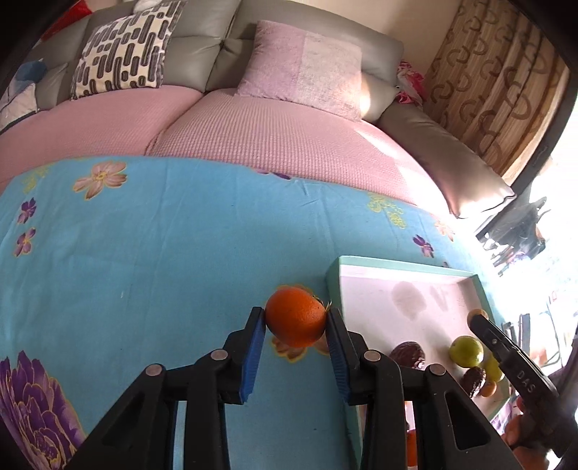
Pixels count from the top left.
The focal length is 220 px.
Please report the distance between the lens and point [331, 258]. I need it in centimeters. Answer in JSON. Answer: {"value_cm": 24.1}
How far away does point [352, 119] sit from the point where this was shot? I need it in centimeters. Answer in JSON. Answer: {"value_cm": 59.2}
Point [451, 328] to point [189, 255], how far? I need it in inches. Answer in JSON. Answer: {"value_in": 12.9}
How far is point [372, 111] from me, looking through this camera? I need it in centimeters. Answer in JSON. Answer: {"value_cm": 72.3}
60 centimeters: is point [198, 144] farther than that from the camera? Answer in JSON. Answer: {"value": false}
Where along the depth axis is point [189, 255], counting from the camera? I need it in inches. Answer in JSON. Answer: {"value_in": 7.4}
